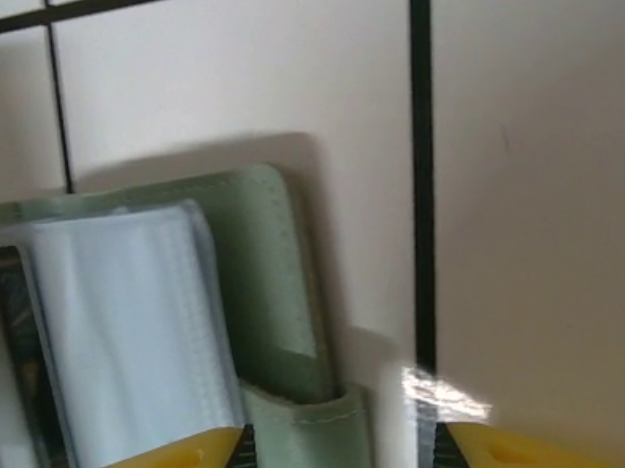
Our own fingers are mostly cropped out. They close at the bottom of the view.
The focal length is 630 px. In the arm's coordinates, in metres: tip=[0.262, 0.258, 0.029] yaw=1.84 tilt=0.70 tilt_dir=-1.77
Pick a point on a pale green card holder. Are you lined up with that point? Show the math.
Pale green card holder: pixel (308, 418)
Where the gripper would land, going straight down: (407, 413)
Offset right in the picture ≈ -0.012 m
Offset up in the picture ≈ 0.000 m
Picture right, in the arm's axes = (cos(yaw), sin(yaw)) = (cos(1.84), sin(1.84)) = (-0.266, 0.964)
Picture up, in the arm's axes = (-sin(yaw), cos(yaw)) = (-0.964, -0.266)
Move = offset right · picture right + offset up · picture up = -0.012 · (-0.266, 0.964) + 0.000 · (-0.964, -0.266) = (0.003, -0.012) m
New position = tip + move = (0.262, 0.258) + (0.003, -0.012) = (0.265, 0.246) m
Distance to move = √(0.003² + (-0.012)²) = 0.012 m
Lined up (within 0.02 m)? 0.012 < 0.02, so yes
